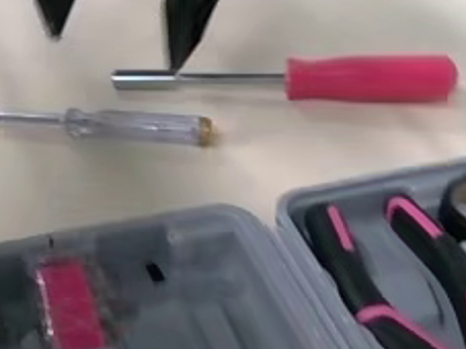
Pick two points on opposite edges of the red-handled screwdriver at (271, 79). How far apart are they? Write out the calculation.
Real size ≈ 16.7 cm
Edges: (111, 79), (456, 79)
Size in the image = 456 - 111 = 345 px
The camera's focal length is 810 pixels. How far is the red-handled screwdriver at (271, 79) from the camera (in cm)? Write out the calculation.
Distance = focal length · real size / size in the image = 810 · 16.7 / 345 = 39.2 cm
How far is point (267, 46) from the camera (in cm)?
42.8
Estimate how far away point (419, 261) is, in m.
0.287
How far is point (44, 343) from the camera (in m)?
0.264
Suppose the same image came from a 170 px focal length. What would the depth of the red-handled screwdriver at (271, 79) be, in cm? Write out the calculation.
Distance = focal length · real size / size in the image = 170 · 16.7 / 345 = 8.2 cm
